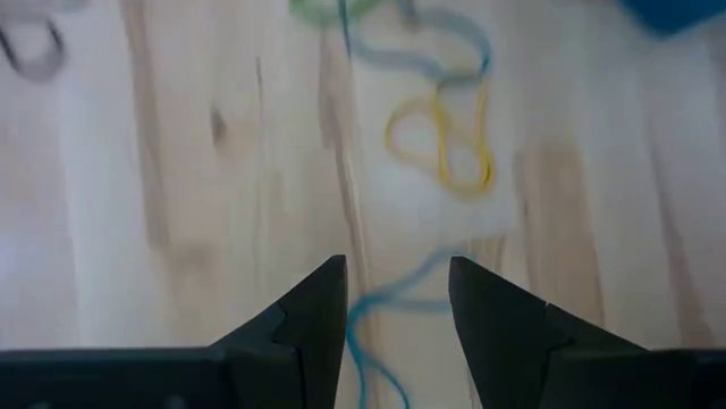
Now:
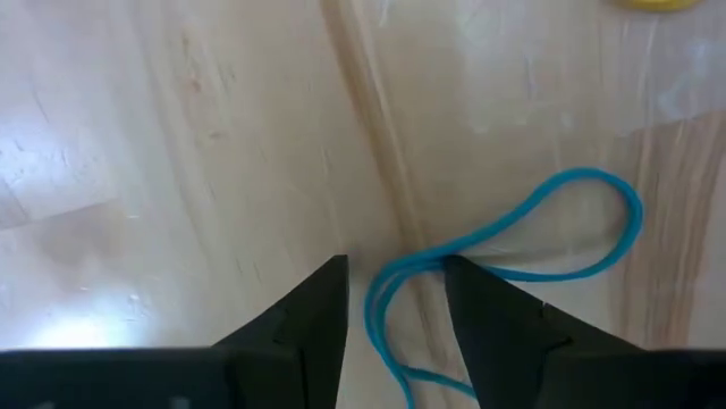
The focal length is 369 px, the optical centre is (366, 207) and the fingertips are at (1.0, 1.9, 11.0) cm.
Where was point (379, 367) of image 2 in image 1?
[346, 358]
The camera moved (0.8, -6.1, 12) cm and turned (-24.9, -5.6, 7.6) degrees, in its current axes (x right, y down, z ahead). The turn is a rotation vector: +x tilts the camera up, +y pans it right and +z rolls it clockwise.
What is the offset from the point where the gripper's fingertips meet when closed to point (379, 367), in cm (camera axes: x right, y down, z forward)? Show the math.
In image 1: (346, 358)
Lens distortion: small
Corrected for the turn = (346, 358) rotated by (24.9, 5.6, -7.6) degrees = (391, 189)
Disparity in y = 189 - 367 = -178 px
Pixels from centre = 189 - 207 = -18 px
Depth = (focal length * move down - pixels from centre * move ahead) / disparity = (369 * (-6.1) - (-18) * 12) / (-178) = (-2250.9 - (-216)) / (-178) = -2034.9 / (-178) = 11.4 cm
Right of the camera = (x - centre x) * depth / focal length = (379 - 366) * 11.4 / 369 = 0.4 cm
Down from the camera = (y - centre y) * depth / focal length = (367 - 207) * 11.4 / 369 = 4.9 cm
From the fingertips = (right, down, depth) - fingertips = (0.4, 4.9, 11.4) - (1.0, 1.9, 11.0) = (-0.6, 3.0, 0.4) cm
Is that point where the fingertips would close? no
